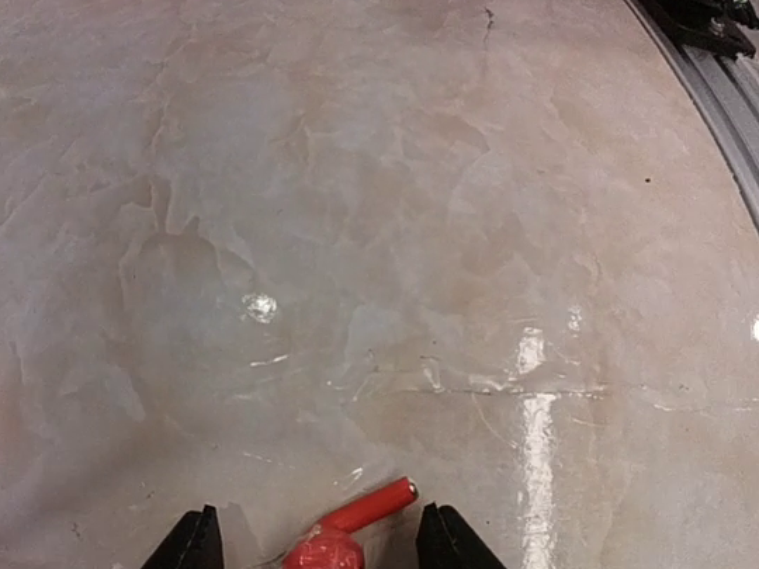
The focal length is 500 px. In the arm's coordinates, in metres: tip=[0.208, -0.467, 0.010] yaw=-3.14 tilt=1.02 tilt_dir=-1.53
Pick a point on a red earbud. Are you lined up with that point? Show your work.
Red earbud: pixel (347, 545)
Going straight down, the gripper lands at: (319, 531)
Error right in the image ≈ 0.005 m
Error up in the image ≈ -0.004 m
Image right, in the arm's axes = (cos(yaw), sin(yaw)) = (cos(-3.14), sin(-3.14)) = (-1.000, -0.002)
Image up, in the arm's axes = (-sin(yaw), cos(yaw)) = (0.002, -1.000)
Move = error right × image right + error up × image up = 0.005 × (-1.000, -0.002) + (-0.004) × (0.002, -1.000) = (-0.005, 0.004) m
Target = tip + move = (0.208, -0.467) + (-0.005, 0.004) = (0.203, -0.463) m
Distance to move = √((-0.005)² + 0.004²) = 0.006 m
Lined up (within 0.02 m)? 0.006 < 0.02, so yes
